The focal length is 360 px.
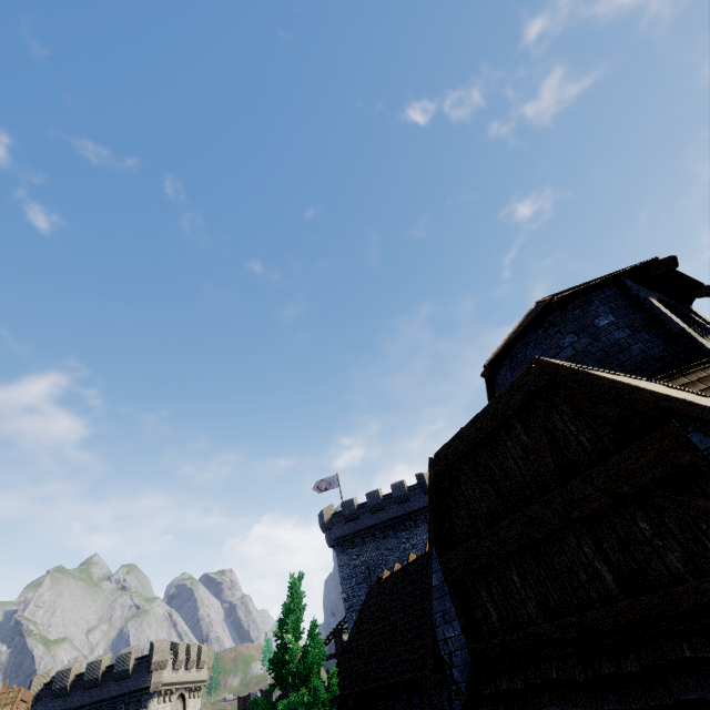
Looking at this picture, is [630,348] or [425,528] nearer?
[630,348]

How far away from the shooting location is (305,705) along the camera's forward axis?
35.5 ft

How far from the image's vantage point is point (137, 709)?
29.0 m

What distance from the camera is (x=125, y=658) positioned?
30.6 m

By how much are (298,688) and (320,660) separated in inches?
37.2

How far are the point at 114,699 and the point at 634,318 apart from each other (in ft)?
147

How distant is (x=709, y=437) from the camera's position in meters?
3.45

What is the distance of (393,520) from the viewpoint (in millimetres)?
31672

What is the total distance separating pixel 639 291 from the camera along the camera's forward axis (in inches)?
316

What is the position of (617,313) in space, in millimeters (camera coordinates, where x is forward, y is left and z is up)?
(8070, -5964, 946)

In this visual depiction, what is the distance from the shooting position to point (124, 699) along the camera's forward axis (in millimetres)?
29328

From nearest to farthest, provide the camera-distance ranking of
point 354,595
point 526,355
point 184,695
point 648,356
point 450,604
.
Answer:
point 450,604
point 648,356
point 526,355
point 354,595
point 184,695

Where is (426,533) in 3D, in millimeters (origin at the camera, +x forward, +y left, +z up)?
(30516, -6151, -15305)

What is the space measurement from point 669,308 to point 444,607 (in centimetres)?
919

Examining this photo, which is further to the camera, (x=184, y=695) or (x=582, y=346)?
(x=184, y=695)

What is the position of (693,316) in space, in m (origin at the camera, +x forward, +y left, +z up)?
(9.12, -8.70, 0.98)

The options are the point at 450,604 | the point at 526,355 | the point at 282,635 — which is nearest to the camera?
the point at 450,604

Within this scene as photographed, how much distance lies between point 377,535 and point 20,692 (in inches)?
916

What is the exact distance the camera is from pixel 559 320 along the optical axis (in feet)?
28.6

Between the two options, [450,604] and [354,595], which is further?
[354,595]

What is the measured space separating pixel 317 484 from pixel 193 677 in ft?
71.9

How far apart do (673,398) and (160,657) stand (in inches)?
1671

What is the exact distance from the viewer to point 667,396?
12.4 ft
